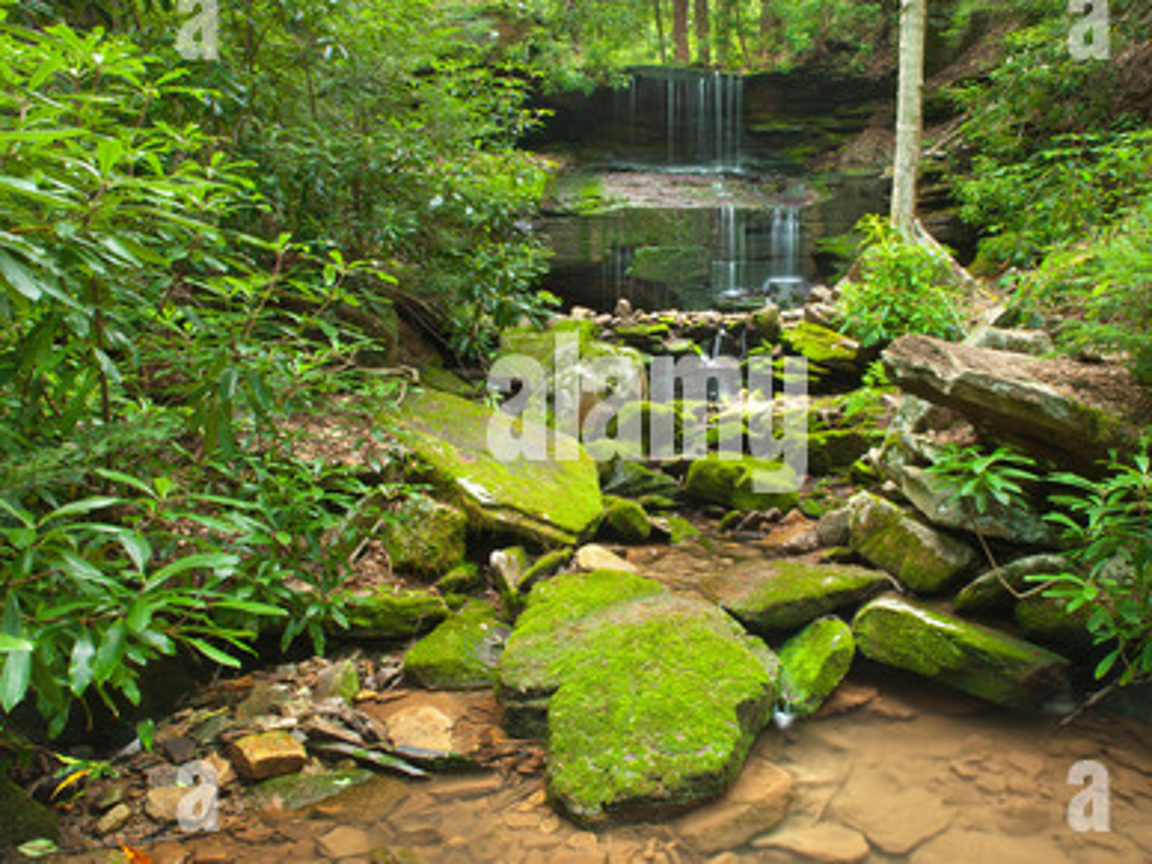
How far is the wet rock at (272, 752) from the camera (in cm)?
273.0
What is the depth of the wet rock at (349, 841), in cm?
243.8
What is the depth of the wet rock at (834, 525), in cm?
486.3
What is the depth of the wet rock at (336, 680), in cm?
328.1
